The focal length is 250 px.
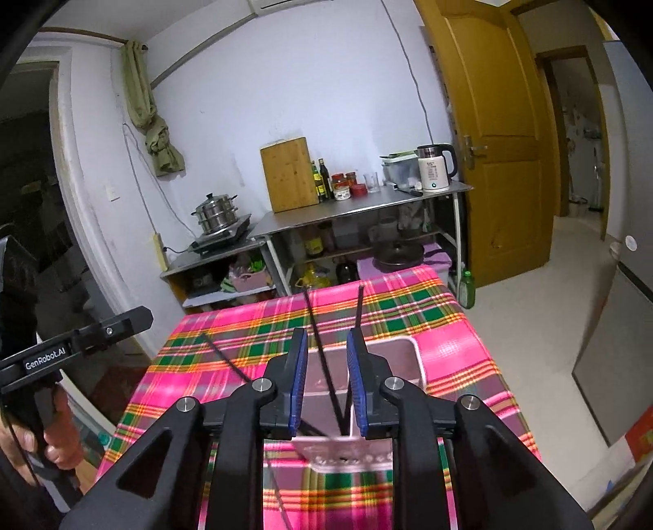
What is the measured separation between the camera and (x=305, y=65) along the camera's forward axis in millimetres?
1187

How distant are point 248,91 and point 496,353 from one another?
6.994ft

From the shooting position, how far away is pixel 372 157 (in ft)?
4.808

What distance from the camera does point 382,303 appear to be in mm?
543

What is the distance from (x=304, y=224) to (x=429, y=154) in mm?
722

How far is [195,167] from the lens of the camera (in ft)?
4.900

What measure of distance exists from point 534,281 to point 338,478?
1852mm

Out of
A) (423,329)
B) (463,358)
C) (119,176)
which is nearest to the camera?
(463,358)

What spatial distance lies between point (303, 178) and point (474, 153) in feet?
3.394

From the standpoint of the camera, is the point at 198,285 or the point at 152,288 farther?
the point at 198,285

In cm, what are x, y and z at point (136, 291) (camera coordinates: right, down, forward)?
(-105.6, 9.8, 111.6)

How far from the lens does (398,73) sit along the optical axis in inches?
46.55

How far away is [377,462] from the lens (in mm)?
233

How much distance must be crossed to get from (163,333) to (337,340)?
1.322 meters

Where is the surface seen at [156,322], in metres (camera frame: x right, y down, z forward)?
(-1.004, 0.290, 1.238)

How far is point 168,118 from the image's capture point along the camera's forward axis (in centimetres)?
128.9

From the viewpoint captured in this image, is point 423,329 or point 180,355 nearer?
point 423,329

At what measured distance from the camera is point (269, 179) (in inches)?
60.11

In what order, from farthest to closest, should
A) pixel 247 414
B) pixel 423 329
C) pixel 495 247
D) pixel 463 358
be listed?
pixel 495 247 → pixel 423 329 → pixel 463 358 → pixel 247 414

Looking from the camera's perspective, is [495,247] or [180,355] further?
[495,247]

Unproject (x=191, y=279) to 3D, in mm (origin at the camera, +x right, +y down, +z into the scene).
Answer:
(-898, 33, 1520)

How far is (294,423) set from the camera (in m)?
0.067

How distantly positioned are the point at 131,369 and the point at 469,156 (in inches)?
115.00
